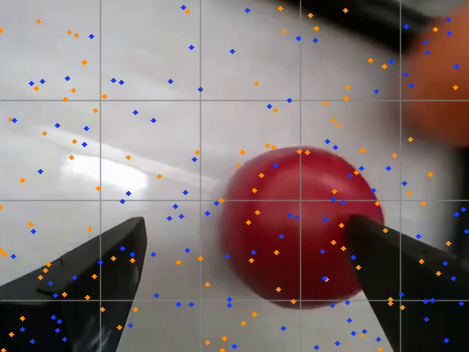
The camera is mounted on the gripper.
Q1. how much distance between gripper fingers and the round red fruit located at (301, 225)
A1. 19 millimetres

